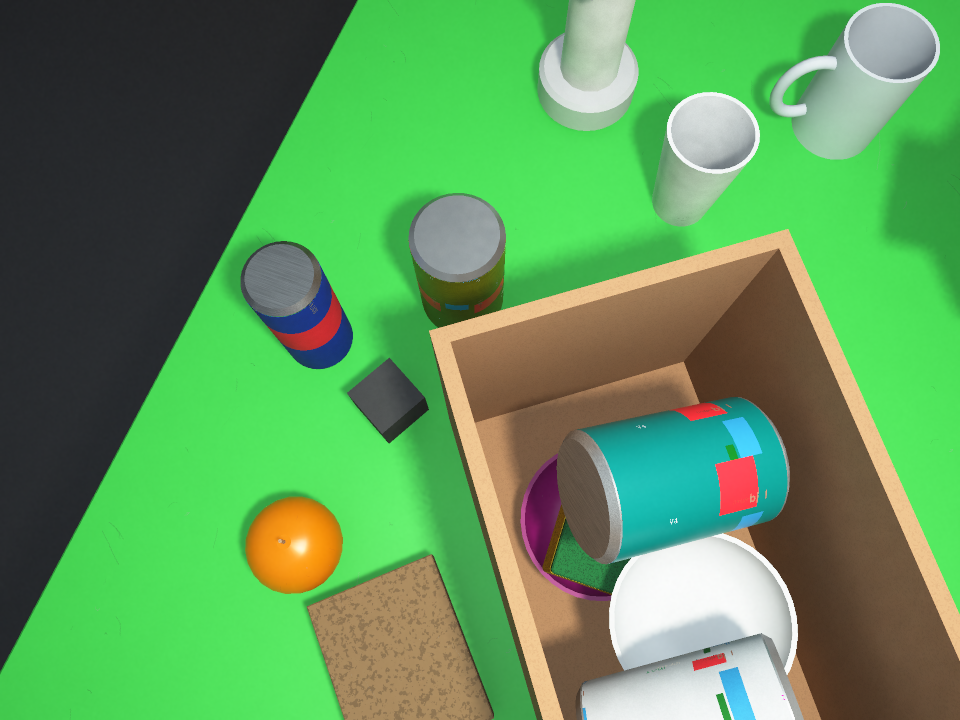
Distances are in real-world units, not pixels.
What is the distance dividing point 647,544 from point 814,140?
42.8cm

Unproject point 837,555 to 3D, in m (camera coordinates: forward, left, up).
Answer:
(0.460, -0.206, -0.113)

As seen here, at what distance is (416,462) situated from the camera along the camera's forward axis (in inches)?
24.24

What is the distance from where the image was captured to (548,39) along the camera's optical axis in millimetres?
722

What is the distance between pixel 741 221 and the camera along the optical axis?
2.197 ft

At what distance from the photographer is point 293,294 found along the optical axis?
51.2cm

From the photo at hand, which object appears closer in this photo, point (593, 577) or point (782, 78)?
point (593, 577)

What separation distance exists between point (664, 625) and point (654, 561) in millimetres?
42

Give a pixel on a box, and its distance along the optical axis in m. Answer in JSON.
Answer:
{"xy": [399, 649], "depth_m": 0.552}

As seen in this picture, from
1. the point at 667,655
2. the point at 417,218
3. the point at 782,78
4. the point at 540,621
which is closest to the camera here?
the point at 667,655

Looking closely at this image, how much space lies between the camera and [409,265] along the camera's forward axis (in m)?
0.66

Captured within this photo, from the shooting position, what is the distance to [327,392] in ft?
2.07

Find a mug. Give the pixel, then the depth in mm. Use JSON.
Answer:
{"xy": [851, 90], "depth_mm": 606}

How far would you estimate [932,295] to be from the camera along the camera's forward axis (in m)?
0.65

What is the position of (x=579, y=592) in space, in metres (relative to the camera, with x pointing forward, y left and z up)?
(0.557, -0.069, -0.162)

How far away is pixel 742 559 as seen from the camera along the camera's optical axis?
19.29 inches

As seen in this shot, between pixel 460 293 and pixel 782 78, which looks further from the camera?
pixel 782 78

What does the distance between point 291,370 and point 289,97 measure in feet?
3.48

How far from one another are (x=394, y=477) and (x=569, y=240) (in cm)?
24.2
